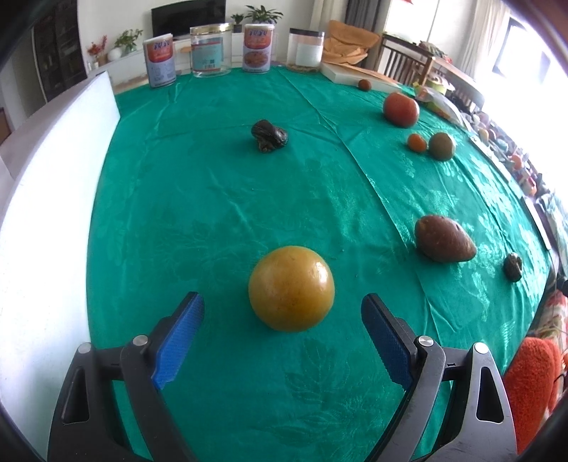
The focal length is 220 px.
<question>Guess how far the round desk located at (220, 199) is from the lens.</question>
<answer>That's 18cm.</answer>
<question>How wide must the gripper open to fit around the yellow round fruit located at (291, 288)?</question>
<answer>That'd be about 5cm.</answer>
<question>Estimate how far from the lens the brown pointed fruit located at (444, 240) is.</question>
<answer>The camera is 14cm from the brown pointed fruit located at (444, 240).</answer>
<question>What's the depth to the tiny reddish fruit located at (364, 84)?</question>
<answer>Roughly 38cm from the viewpoint.</answer>
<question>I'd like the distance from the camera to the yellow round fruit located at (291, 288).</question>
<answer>Roughly 10cm.</answer>
